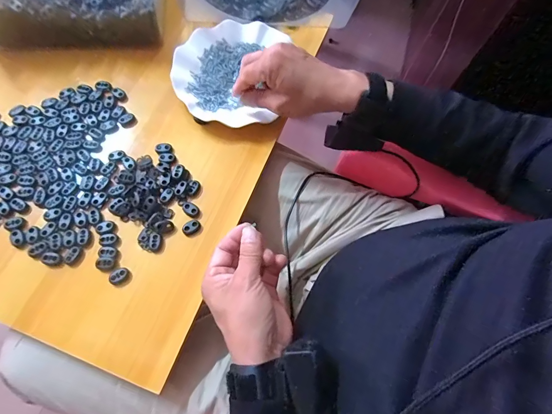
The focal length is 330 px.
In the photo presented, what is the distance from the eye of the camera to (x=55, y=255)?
0.366m

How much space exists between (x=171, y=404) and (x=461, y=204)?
0.436 metres

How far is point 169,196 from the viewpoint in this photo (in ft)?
1.315

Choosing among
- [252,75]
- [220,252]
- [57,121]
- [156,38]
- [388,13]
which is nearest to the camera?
[220,252]

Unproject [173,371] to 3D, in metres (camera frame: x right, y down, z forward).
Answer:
(-0.113, 0.183, 0.361)

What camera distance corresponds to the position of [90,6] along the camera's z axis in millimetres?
459

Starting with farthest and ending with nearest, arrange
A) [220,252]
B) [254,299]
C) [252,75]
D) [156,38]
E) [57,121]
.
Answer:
1. [156,38]
2. [57,121]
3. [252,75]
4. [220,252]
5. [254,299]

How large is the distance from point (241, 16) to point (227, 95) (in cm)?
15.0

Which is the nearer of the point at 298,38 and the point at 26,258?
the point at 26,258

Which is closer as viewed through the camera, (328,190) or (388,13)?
(328,190)

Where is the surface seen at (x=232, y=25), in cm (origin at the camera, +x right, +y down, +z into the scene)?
(-6.6, -27.3, 49.3)

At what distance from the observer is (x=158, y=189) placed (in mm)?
404

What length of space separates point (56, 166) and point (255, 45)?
0.320m

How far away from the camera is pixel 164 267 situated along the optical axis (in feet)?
1.298

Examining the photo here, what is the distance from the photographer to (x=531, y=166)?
14.75 inches

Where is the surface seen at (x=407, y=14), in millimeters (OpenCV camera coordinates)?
(518, -757, 1303)

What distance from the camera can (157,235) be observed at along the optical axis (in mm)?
380

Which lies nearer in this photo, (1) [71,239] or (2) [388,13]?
(1) [71,239]

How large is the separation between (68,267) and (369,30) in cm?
138.7

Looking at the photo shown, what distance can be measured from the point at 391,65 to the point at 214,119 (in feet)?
4.080

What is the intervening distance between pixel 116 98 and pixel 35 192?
162mm

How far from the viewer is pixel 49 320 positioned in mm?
341

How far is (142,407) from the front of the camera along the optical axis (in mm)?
348
